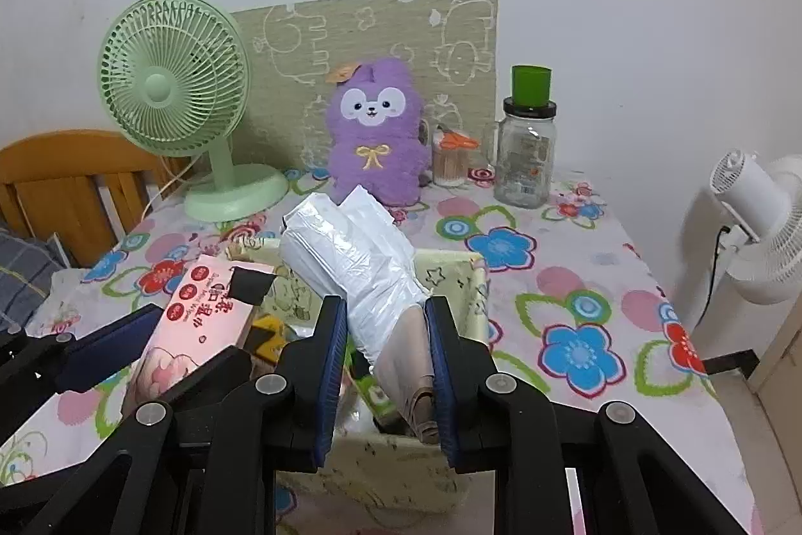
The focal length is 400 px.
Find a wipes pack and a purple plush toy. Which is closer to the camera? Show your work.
Wipes pack: pixel (202, 316), depth ≈ 13.9 cm
Purple plush toy: pixel (375, 133), depth ≈ 51.8 cm
Compare the depths: 13.9 < 51.8
Closer to the camera: wipes pack
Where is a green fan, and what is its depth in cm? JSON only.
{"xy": [173, 91], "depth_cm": 40.0}
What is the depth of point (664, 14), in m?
0.474
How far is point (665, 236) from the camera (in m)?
0.666
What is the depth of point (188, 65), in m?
0.390
